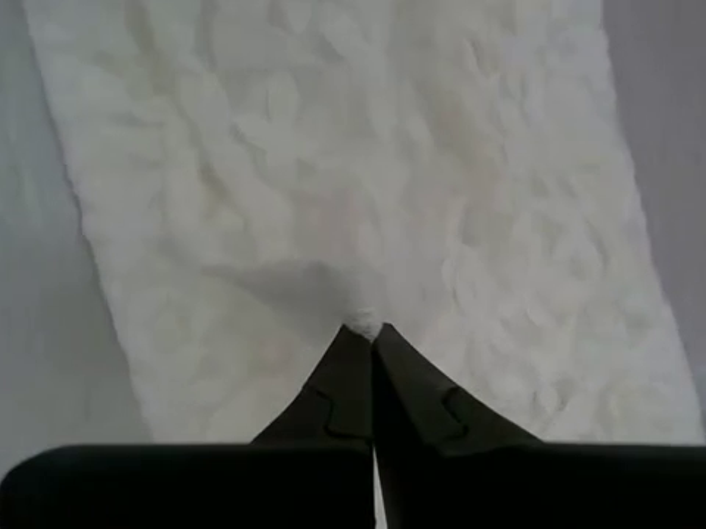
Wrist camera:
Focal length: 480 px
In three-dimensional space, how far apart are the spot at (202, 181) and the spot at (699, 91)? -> Estimated: 10.6 inches.
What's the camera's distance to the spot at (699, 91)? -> 10.6 inches.
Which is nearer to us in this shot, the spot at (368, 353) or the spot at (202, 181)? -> Closer: the spot at (368, 353)
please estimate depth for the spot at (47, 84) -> Its depth is about 6.2 inches.
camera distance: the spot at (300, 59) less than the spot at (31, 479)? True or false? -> false
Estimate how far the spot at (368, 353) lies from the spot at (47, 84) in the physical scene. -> Somewhere around 5.9 inches.
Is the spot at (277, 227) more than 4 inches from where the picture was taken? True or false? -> true
